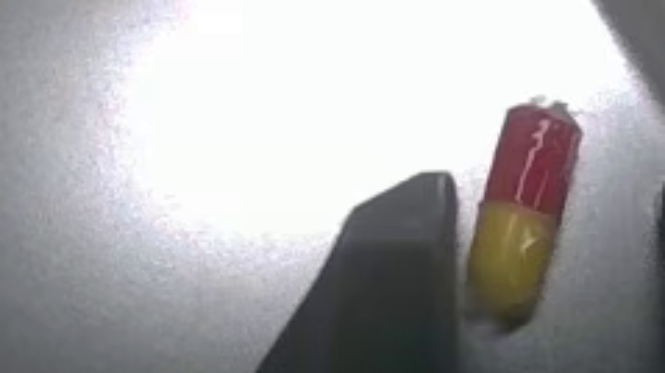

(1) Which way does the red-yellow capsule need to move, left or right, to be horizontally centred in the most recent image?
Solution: Left
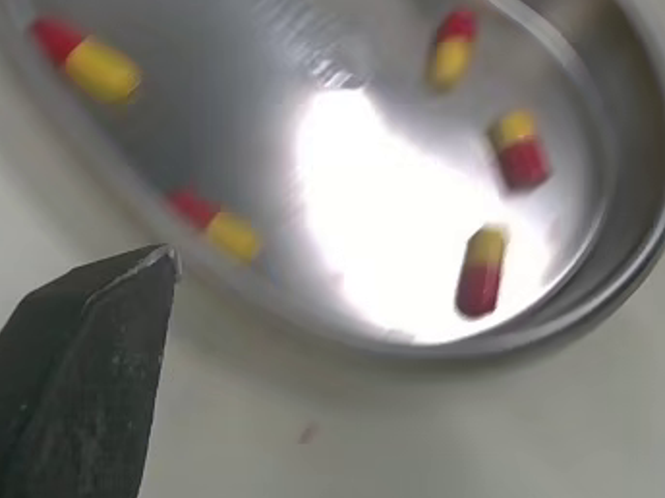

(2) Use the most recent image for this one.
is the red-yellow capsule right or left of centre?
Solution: Left
